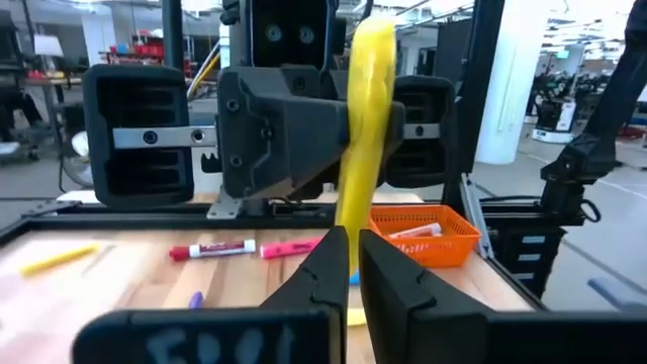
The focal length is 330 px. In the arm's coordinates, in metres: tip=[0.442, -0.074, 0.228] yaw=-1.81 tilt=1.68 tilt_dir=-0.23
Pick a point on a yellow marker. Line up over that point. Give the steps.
Yellow marker: pixel (371, 71)
Going straight down, the gripper lands at: (356, 242)
Offset right in the picture ≈ -0.002 m
Offset up in the picture ≈ -0.015 m (measured in the arm's xy plane; from this camera angle, the point appears above the landing spot)
Picture right, in the arm's axes = (cos(yaw), sin(yaw)) = (cos(-1.81), sin(-1.81)) = (-0.237, -0.972)
Picture up, in the arm's axes = (-sin(yaw), cos(yaw)) = (0.972, -0.237)
Move = offset right * picture right + offset up * picture up = -0.002 * (-0.237, -0.972) + (-0.015) * (0.972, -0.237) = (-0.014, 0.005) m
Goal = tip + move = (0.442, -0.074) + (-0.014, 0.005) = (0.428, -0.069) m
Length of the move = sqrt((-0.014)^2 + 0.005^2) = 0.015 m
Lined up to begin with (within 0.02 m)? 0.015 < 0.02, so yes
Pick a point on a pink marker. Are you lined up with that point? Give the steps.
Pink marker: pixel (297, 247)
Going straight down, the gripper lands at: (356, 242)
Offset right in the picture ≈ -0.045 m
Offset up in the picture ≈ 0.345 m
Picture right, in the arm's axes = (cos(yaw), sin(yaw)) = (cos(-1.81), sin(-1.81)) = (-0.237, -0.972)
Picture up, in the arm's axes = (-sin(yaw), cos(yaw)) = (0.972, -0.237)
Move = offset right * picture right + offset up * picture up = -0.045 * (-0.237, -0.972) + 0.345 * (0.972, -0.237) = (0.346, -0.038) m
Goal = tip + move = (0.442, -0.074) + (0.346, -0.038) = (0.788, -0.112) m
Length of the move = sqrt(0.346^2 + (-0.038)^2) = 0.348 m
Lined up (within 0.02 m)? 0.348 >= 0.02, so no
